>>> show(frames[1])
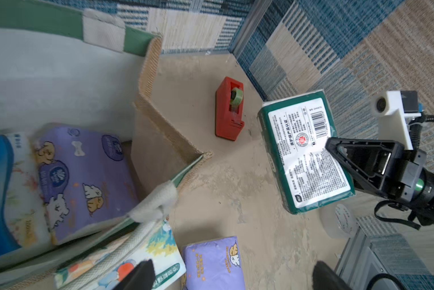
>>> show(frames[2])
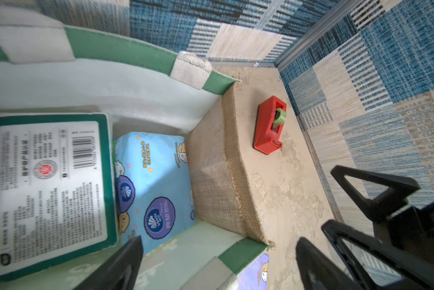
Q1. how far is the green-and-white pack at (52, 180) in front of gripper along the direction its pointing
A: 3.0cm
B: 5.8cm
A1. B

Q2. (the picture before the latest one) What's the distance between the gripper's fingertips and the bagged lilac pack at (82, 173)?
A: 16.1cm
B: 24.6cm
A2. B

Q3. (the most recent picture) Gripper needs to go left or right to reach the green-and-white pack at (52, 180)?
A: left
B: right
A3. A

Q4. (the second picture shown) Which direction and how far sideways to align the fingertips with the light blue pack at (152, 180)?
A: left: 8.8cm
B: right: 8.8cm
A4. A

